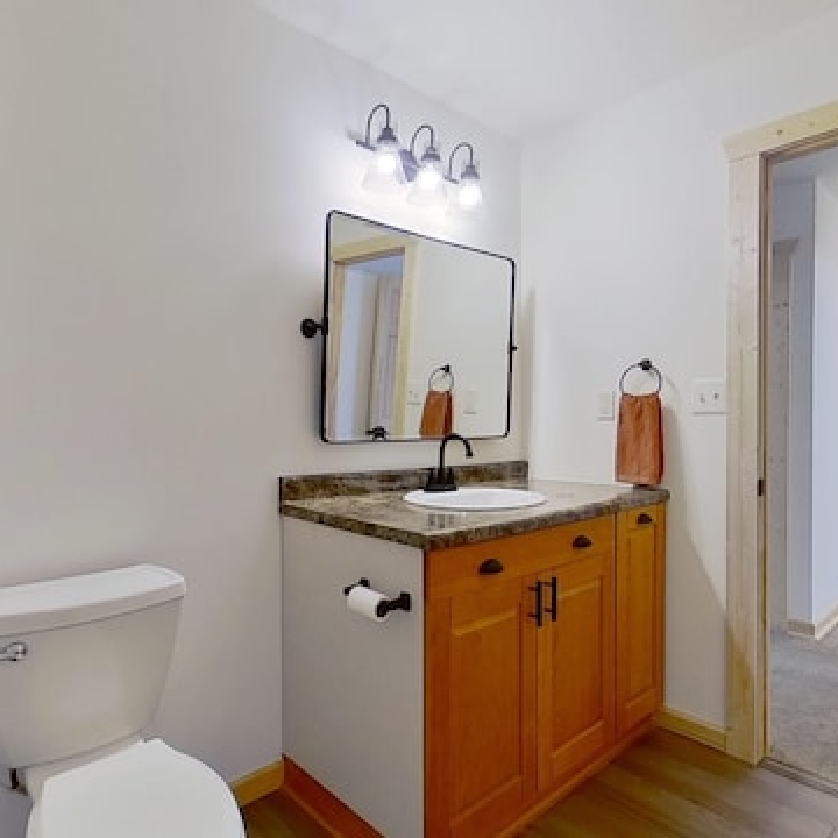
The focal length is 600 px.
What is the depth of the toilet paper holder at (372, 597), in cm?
143.9
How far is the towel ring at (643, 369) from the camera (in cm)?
228.5
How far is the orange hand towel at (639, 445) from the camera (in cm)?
225.6
